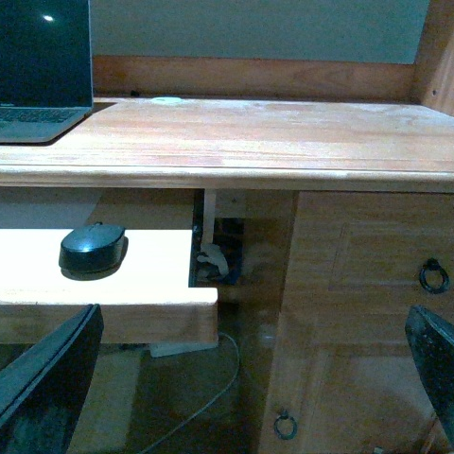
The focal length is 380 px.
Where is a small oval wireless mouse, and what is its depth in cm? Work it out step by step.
Pixel: (94, 248)
Opposite edges: (61, 250), (124, 250)
Size in pixels = 124 - 61 = 63 px
Actual size ~ 6.0 cm
Depth = focal length * actual size / size in pixels = 380 * 6.0 / 63 = 36.2 cm
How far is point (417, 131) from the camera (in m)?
0.607
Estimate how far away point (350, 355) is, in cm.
58.2
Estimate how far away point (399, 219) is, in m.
0.454
